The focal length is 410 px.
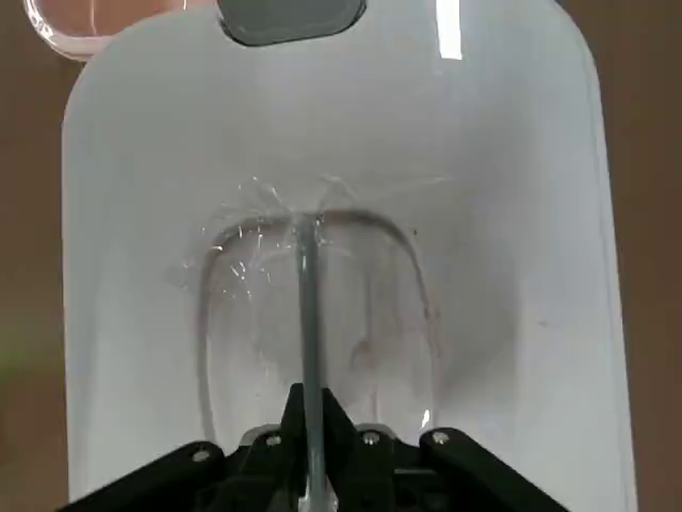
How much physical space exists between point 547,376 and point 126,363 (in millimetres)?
204

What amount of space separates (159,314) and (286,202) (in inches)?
3.47

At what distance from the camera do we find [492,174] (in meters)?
0.190

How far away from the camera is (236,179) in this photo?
208 millimetres

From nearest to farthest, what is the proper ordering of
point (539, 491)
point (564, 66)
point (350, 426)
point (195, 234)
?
point (539, 491), point (350, 426), point (564, 66), point (195, 234)

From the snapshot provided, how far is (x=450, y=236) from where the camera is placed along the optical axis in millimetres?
197

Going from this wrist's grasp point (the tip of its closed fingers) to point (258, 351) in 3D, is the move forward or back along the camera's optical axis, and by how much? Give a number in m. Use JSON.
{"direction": "forward", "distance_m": 0.050}

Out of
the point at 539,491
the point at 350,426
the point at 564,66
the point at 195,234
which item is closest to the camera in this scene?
the point at 539,491

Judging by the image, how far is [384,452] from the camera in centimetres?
10.3

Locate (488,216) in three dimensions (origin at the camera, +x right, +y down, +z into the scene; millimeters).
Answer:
(68, -20, 192)

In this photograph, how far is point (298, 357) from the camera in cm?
20.0

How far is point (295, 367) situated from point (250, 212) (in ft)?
0.262

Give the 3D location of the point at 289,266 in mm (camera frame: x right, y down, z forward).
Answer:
(-26, 4, 205)

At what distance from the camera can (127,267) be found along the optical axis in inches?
8.40

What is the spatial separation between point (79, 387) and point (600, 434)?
24.7cm

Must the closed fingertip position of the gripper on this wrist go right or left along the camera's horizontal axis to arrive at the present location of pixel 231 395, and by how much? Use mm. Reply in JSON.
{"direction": "left", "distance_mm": 47}

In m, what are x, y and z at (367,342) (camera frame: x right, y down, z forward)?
(0.012, 0.041, 0.199)

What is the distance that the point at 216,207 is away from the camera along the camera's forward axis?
0.693ft

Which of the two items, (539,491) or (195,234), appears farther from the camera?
(195,234)

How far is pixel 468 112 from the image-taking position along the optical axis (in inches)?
7.40

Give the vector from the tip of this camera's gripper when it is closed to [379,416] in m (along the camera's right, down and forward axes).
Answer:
(0.026, 0.020, 0.039)

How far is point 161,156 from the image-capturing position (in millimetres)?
209

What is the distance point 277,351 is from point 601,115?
209mm

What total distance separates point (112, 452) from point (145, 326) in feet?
0.205

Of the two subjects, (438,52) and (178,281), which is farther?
(178,281)

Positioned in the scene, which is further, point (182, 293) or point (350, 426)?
point (182, 293)

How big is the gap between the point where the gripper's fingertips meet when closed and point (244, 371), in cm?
6.5
